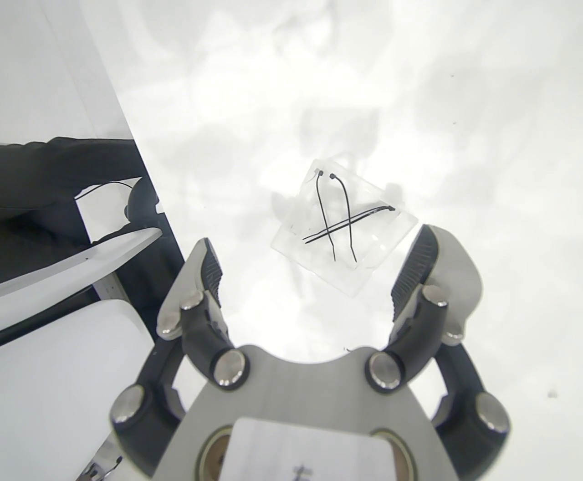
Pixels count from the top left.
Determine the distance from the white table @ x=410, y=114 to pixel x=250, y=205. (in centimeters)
17.7 cm

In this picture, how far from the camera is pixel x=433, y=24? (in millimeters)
148 mm

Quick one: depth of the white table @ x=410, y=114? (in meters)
0.168 m

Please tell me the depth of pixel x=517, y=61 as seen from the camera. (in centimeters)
14.2 cm

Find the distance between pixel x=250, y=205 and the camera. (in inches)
9.1 in

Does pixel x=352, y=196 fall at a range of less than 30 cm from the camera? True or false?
true

